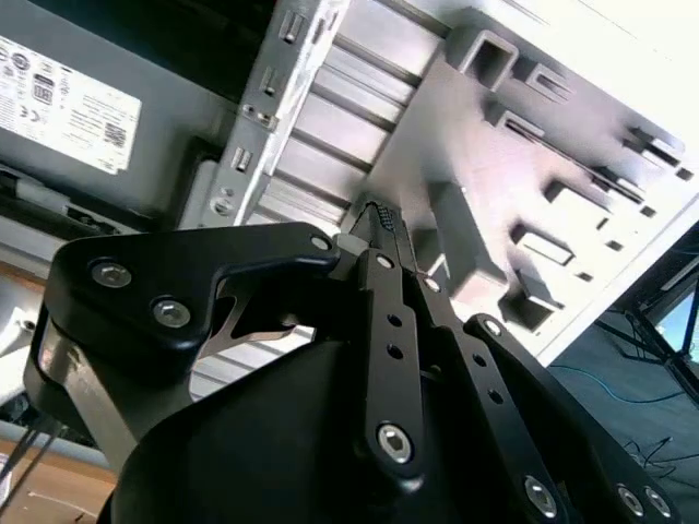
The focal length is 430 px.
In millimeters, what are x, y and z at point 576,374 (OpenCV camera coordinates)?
(872, 446, 1643)

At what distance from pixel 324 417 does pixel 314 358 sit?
1.4cm

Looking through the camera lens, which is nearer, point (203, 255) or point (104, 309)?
point (104, 309)

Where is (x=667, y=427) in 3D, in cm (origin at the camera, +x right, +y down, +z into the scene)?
(134.5, 71.1, 179.9)

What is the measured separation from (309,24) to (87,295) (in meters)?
0.14

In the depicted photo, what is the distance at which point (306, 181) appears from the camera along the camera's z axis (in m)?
0.38

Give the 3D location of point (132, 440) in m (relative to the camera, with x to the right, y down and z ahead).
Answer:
(-0.033, 0.028, 0.065)

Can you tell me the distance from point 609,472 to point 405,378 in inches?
1.75

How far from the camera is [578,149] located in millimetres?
348

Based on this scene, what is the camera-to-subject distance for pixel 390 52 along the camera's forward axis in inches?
12.74

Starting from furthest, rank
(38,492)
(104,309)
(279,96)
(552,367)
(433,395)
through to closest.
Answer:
1. (552,367)
2. (38,492)
3. (279,96)
4. (433,395)
5. (104,309)

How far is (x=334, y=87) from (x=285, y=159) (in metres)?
0.07

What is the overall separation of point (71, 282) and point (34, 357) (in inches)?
1.14

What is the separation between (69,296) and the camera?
0.233 ft

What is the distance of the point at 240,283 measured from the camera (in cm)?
9.6

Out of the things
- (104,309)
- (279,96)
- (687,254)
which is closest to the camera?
(104,309)

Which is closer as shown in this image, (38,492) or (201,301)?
(201,301)

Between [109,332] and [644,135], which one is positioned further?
[644,135]

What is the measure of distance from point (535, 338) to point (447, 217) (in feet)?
0.69

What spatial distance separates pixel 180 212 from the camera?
0.702 feet

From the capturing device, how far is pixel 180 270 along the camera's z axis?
0.09 metres

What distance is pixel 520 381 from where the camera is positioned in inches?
4.23

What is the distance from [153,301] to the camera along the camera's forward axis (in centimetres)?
7.5
